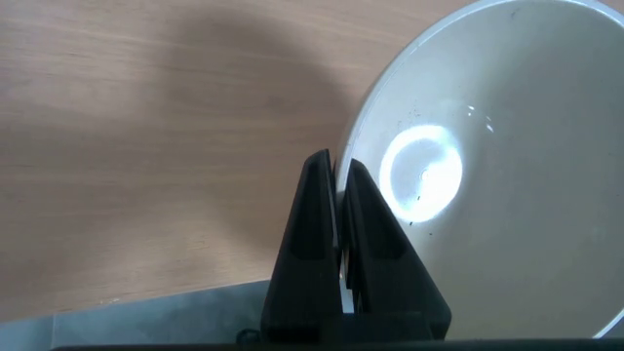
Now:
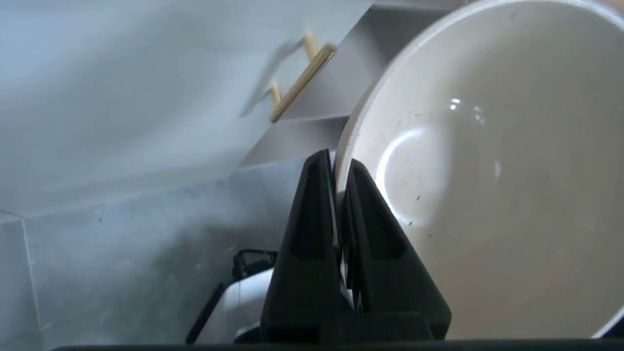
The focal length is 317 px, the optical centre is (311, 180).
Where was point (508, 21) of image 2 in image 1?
moved
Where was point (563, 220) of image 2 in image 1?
out of view
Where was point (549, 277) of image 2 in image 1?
out of view
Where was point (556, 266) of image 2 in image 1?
out of view
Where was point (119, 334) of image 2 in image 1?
out of view
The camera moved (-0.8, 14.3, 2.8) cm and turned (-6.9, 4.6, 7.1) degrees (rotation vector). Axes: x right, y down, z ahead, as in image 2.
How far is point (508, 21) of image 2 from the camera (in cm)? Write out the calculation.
Match in image 1: it moved, so can't triangulate
Depth ~ 12.6 cm
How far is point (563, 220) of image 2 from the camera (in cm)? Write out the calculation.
Match in image 1: out of view, so can't triangulate
Depth ~ 16.6 cm
